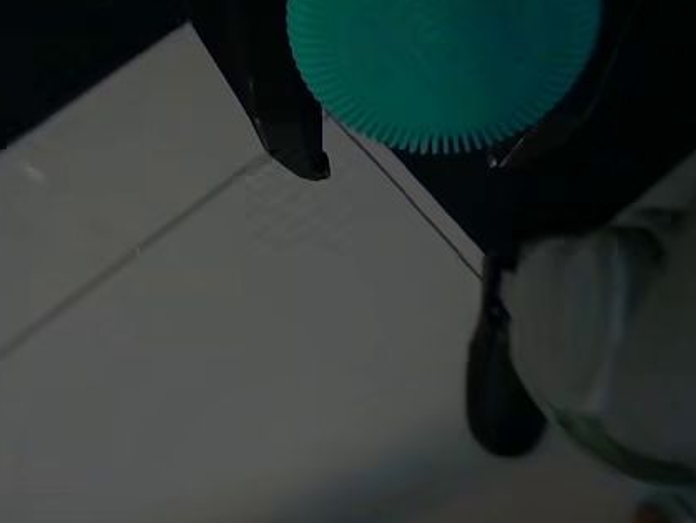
**Find the distance between the spot at (434, 228) and the camera. [mm] Roughly is fine.**
657 mm

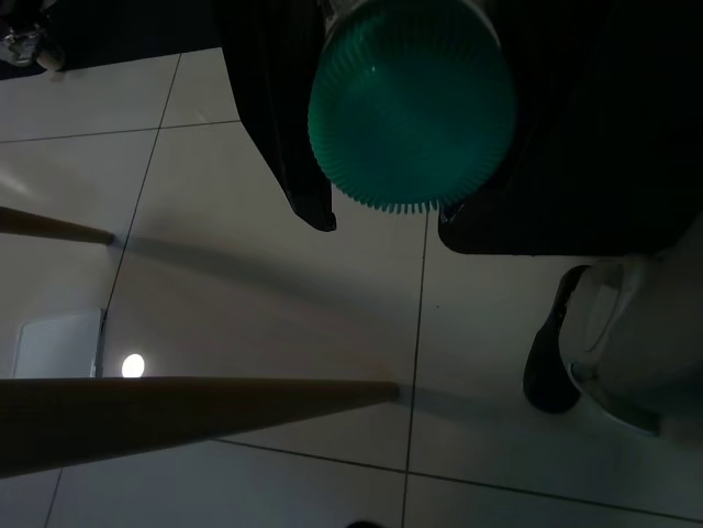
**Find the distance between the spot at (422, 512) and the camera. [mm] Roughly is fine.**
561 mm

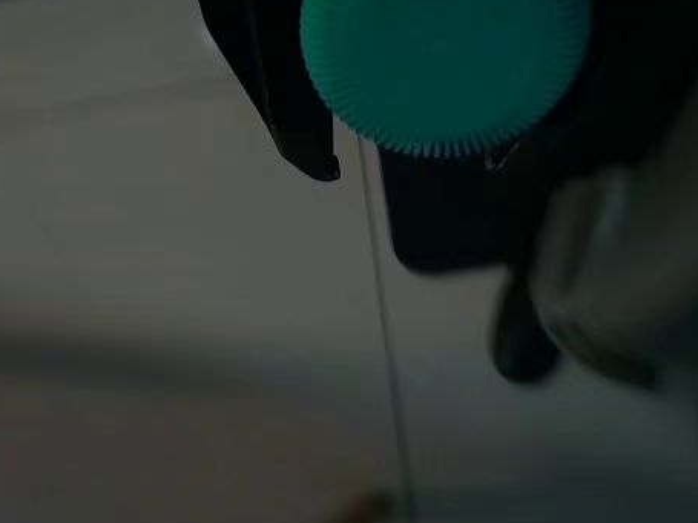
**Find the distance between the green ribbed cap at (445, 5) and the camera. [mm] Roughly is fine.**
64 mm

